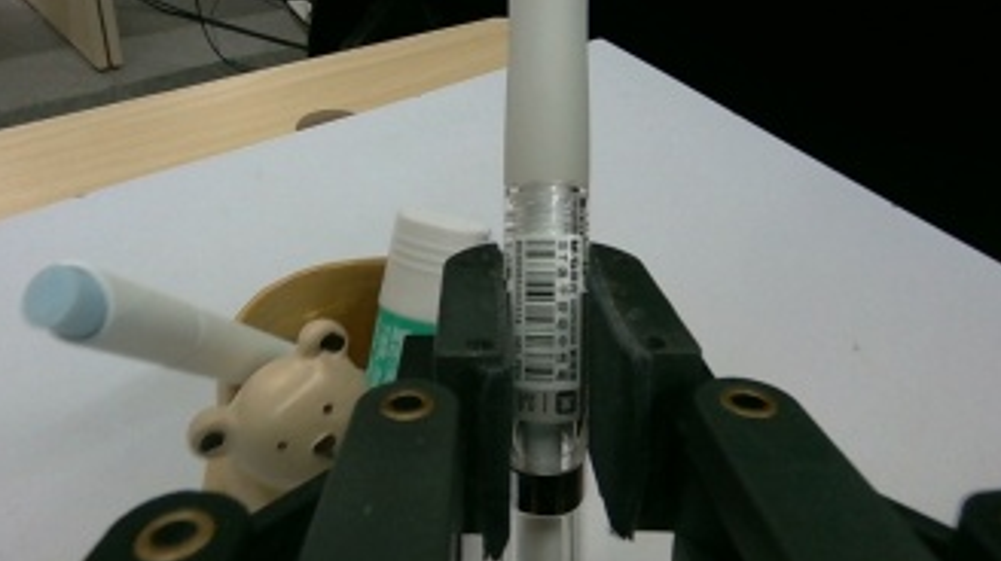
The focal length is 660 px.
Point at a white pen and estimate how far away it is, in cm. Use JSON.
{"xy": [99, 309], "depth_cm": 10.6}
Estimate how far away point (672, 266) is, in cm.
34.0
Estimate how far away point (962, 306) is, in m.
0.362
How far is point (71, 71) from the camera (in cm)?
153.4
